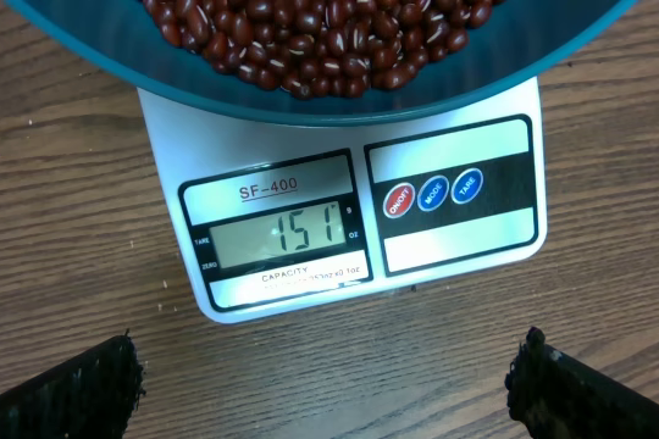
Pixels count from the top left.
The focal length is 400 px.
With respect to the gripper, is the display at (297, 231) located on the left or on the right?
Looks like left.
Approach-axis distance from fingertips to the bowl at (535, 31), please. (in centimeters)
Around 3.2 centimeters forward.
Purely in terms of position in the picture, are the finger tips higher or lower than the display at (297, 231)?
The finger tips are lower in the picture.
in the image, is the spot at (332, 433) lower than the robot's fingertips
Yes.
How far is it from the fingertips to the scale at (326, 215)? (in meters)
It measures 0.074 meters.
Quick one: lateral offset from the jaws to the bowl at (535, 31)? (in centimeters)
4.8 centimeters to the right, roughly.
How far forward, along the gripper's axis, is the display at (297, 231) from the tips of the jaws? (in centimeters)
About 7.1 centimeters, forward only.
